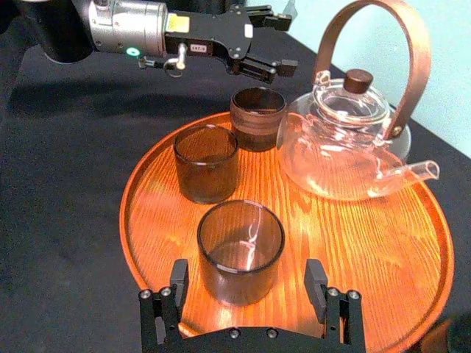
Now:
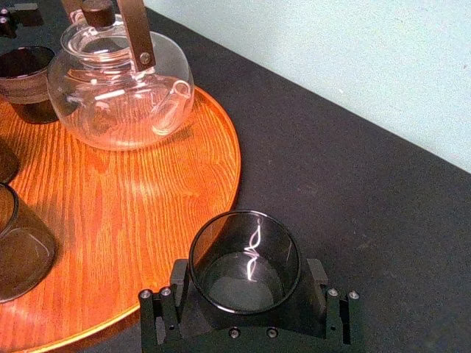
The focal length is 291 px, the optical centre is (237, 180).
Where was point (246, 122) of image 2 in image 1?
[443, 203]
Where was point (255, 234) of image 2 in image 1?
out of view
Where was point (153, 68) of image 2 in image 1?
[394, 139]
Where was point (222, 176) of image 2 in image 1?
[425, 253]
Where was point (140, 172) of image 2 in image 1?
[341, 223]
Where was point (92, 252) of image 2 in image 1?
[303, 288]
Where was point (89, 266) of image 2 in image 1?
[302, 301]
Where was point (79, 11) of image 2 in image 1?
[326, 72]
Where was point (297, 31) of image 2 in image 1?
out of view
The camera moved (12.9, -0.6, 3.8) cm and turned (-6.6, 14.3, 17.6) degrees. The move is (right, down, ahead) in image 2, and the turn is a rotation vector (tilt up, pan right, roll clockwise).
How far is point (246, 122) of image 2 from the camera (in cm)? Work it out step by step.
In image 1: (443, 203)
Lens distortion: small
With the camera's turn undone = (443, 203) rotated by (6.6, -14.3, -17.6) degrees = (344, 123)
Disparity in x = 344 - 246 = 98 px
Pixels from centre = 344 - 237 = 107 px
Depth = (focal length * move right - pixels from centre * move ahead) / disparity = (291 * 12.9 - 107 * 3.8) / 98 = (3753.9 - 406.6) / 98 = 3347.3 / 98 = 34.2 cm
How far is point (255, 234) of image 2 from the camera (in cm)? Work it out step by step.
In image 1: out of view, so can't triangulate
Depth by eye ~ 19.9 cm
